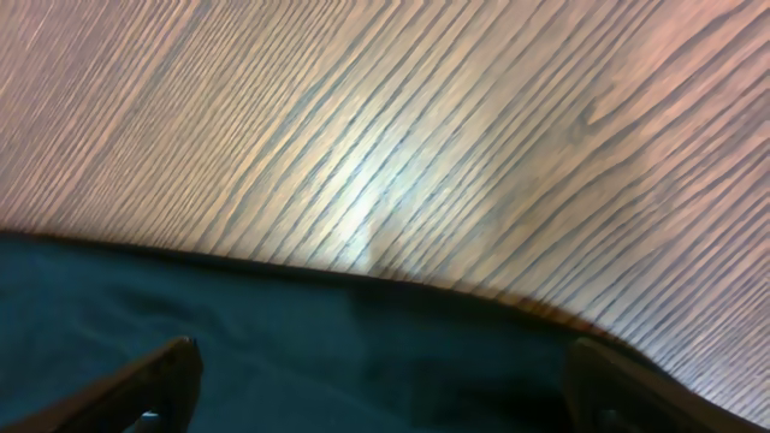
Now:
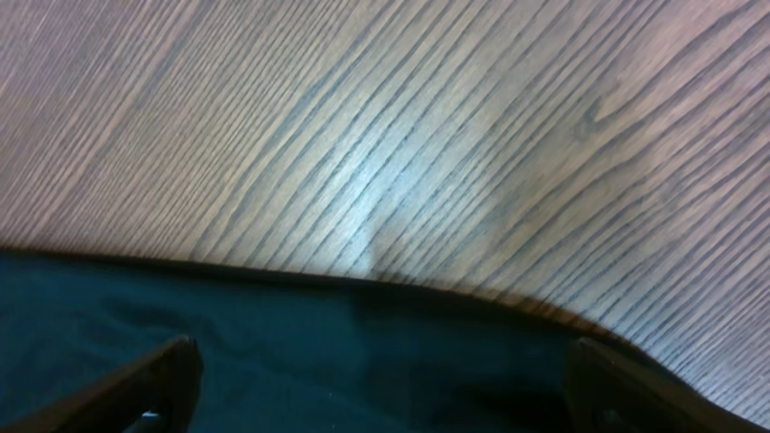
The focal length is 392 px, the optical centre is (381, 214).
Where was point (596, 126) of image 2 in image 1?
[590, 129]
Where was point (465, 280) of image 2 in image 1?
[463, 280]
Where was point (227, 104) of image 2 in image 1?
[224, 107]
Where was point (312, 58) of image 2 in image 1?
[308, 62]
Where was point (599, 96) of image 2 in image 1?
[593, 98]
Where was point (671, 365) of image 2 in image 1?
[667, 365]
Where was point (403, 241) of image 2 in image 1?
[400, 242]
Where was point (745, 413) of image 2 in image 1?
[741, 411]
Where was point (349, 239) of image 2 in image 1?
[346, 242]
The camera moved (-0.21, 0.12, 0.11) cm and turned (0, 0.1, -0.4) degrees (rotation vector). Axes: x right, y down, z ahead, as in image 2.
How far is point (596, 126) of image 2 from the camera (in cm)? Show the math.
In image 1: (590, 129)
Lens distortion: small
Corrected for the turn = (590, 129) rotated by (0, -0.1, 0.4) degrees = (590, 131)
Disparity in x = 590 − 596 = -6 px, too small to triangulate
Estimated depth ≈ 18.7 cm
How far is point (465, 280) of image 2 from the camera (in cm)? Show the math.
In image 1: (463, 280)
Lens distortion: small
Corrected for the turn = (463, 280) rotated by (0, -0.1, 0.4) degrees = (462, 281)
Disparity in x = 462 − 465 = -3 px, too small to triangulate
Estimated depth ≈ 20.4 cm
